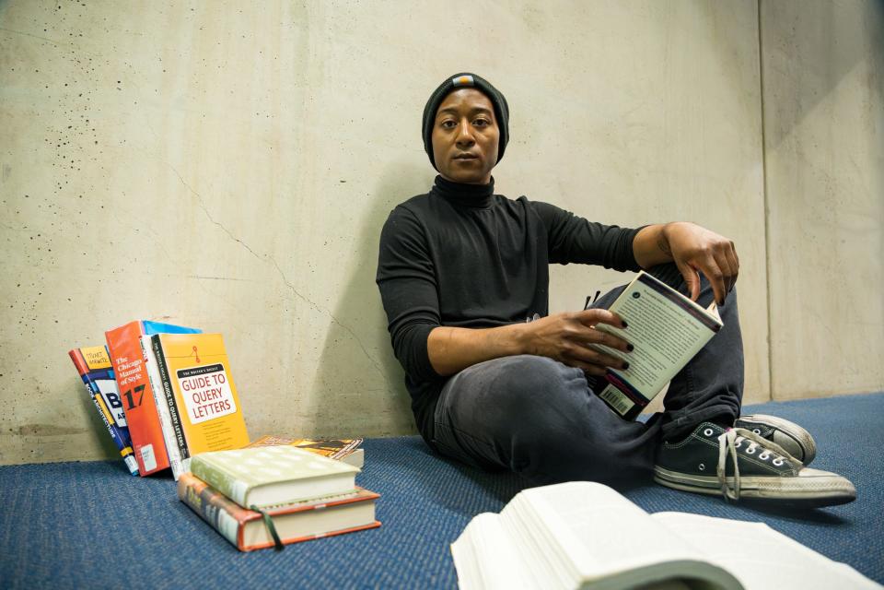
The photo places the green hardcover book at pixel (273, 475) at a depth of 71.5 centimeters.
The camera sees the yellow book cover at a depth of 103.7 centimeters.
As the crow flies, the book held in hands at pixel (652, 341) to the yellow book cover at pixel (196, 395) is 73.4 centimeters.
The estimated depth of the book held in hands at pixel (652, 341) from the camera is 84.8 centimeters.
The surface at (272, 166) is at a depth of 125.7 centimeters.
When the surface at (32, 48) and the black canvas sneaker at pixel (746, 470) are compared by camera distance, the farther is the surface at (32, 48).
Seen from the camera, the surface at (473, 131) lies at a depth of 117.7 centimeters.
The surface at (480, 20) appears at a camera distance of 147.7 centimeters.
